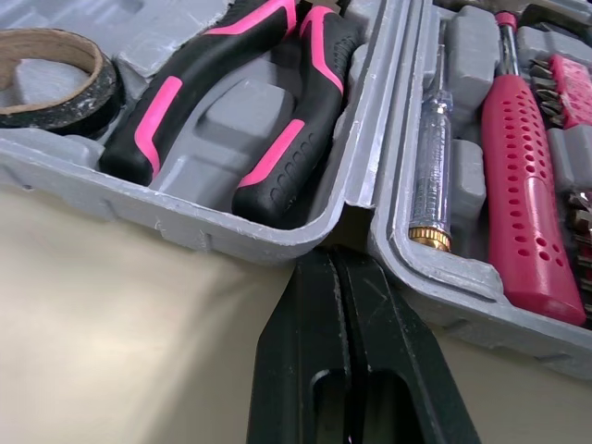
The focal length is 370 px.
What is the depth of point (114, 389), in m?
0.079
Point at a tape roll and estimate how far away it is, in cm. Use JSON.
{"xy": [51, 78], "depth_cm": 9.5}
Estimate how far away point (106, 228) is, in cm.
9.5
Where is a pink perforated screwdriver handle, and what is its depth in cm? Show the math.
Pixel: (532, 177)
Endpoints: (489, 211), (553, 197)
Size in pixels = sqrt((553 - 489)^2 + (211 - 197)^2) = 66 px
Actual size: about 1.9 cm
Distance from the camera = focal length * actual size / size in pixels = 370 * 1.9 / 66 = 10.7 cm
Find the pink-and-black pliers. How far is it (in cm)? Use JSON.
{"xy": [292, 150], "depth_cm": 8.8}
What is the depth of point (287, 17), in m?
0.125
